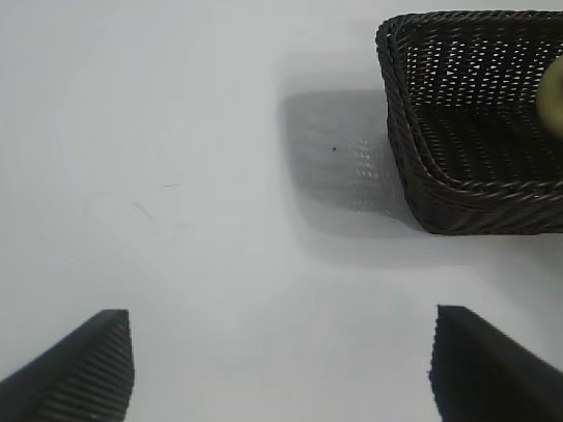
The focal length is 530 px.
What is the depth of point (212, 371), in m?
0.359
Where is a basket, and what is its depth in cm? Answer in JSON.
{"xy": [482, 170], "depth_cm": 46.3}
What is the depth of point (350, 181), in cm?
46.9
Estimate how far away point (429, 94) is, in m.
0.496
